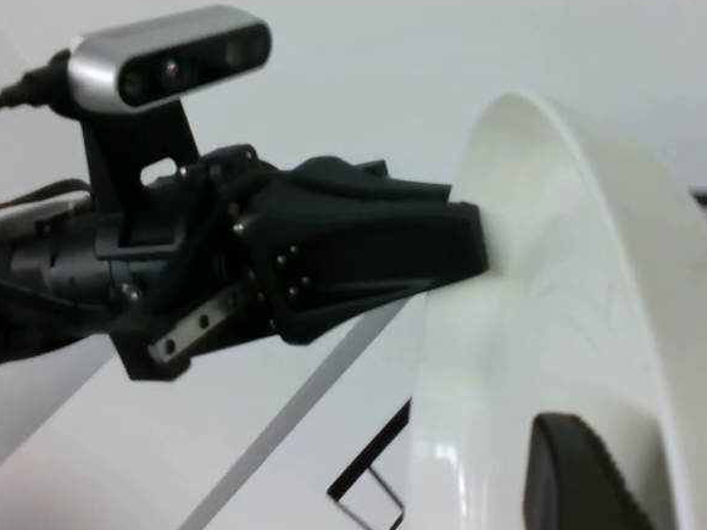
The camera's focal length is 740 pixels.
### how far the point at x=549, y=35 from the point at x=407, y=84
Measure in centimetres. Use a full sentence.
distance from the point at x=549, y=35 to the point at x=407, y=84 is roughly 15.9 centimetres

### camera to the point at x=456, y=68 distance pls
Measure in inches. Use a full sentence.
The z-distance from the camera to the point at x=456, y=68 is 23.5 inches.

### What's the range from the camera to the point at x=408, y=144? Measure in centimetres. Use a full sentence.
Looking through the camera, the point at x=408, y=144 is about 71.2 centimetres away.

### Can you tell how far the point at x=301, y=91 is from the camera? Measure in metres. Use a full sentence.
The estimated depth of the point at x=301, y=91 from the camera is 0.754 metres.

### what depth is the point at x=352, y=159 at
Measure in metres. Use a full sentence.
From the viewpoint of this photo, the point at x=352, y=159 is 0.787 metres away.

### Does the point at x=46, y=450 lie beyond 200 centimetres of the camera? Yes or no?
no

